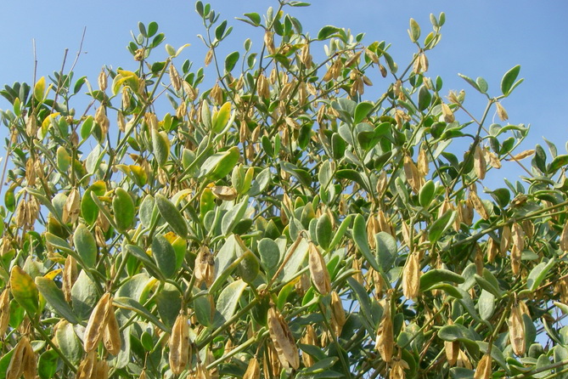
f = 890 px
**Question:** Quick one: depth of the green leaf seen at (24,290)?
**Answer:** about 415 mm

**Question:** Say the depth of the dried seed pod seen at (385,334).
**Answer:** about 425 mm

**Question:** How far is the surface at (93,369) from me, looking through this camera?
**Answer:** about 395 mm

